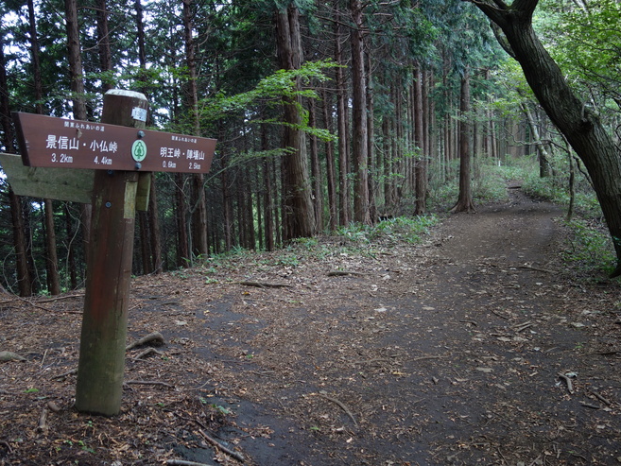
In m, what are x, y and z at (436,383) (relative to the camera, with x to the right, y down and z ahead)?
(1.34, 1.60, 4.52)

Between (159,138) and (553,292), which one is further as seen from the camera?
(553,292)

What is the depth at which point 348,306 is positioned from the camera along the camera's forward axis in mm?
6773

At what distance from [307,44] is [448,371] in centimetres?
1394

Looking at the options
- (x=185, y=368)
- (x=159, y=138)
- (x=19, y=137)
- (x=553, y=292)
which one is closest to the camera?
(x=19, y=137)

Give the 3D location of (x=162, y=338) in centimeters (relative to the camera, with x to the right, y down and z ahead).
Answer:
(-167, 119, 472)

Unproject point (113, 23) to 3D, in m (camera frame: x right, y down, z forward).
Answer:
(-6.95, -7.41, 14.76)

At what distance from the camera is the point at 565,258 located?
8653 millimetres

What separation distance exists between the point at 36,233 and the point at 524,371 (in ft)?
71.8

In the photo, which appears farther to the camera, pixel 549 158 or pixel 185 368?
pixel 549 158

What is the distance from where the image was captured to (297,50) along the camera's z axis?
11.3m

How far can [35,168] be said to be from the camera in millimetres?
2816

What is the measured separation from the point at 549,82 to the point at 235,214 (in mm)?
29931

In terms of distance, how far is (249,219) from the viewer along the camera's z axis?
27030mm

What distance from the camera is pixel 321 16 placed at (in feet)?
42.8

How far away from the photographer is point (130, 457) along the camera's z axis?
8.73 ft

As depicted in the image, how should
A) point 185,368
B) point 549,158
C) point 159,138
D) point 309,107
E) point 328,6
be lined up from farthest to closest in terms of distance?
1. point 549,158
2. point 309,107
3. point 328,6
4. point 185,368
5. point 159,138

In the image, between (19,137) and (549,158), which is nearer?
(19,137)

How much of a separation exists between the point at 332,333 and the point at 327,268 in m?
3.13

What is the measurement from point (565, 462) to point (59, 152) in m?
4.15

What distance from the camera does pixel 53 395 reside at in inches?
126

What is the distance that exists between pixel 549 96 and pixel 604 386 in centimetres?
479

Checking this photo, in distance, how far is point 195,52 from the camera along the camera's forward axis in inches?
438
